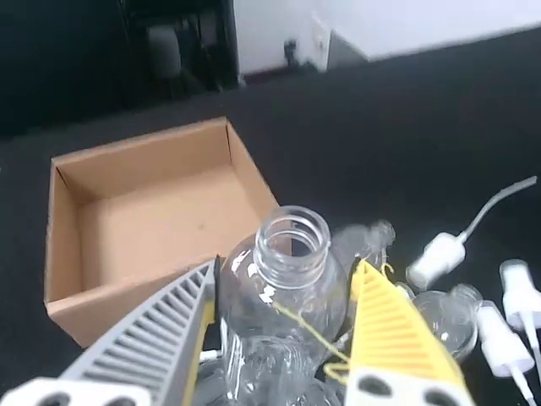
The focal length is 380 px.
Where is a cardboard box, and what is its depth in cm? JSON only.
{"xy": [147, 206], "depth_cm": 36.2}
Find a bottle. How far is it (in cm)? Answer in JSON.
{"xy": [450, 313], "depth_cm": 24.9}
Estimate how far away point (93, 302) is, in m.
0.233
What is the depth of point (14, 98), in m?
0.599
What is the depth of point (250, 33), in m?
1.708
